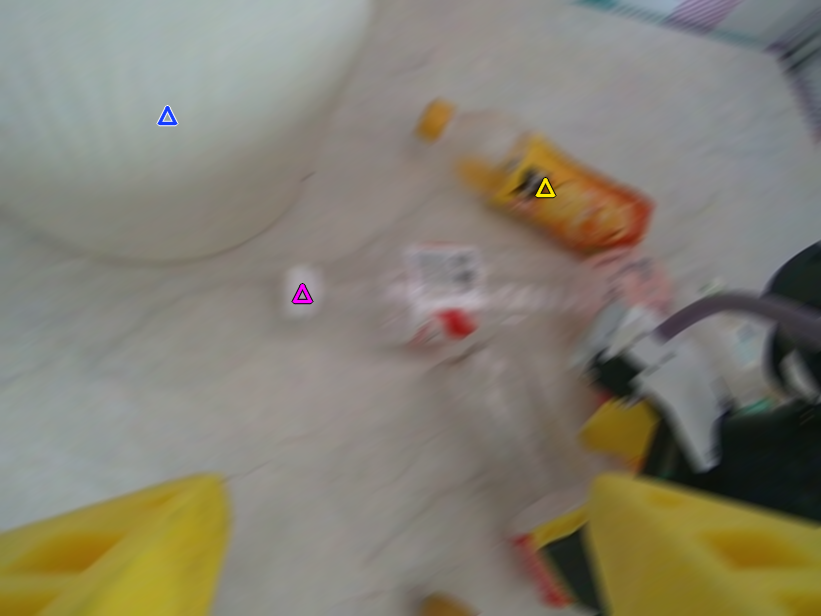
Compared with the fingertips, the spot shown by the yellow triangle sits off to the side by 111 mm to the right.
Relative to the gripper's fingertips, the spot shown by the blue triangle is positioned 88 mm to the left, 56 mm up and 129 mm forward.
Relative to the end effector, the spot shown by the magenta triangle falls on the left.
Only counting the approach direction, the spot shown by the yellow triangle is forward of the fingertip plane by 324 mm.
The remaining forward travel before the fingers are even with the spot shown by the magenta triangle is 206 mm.
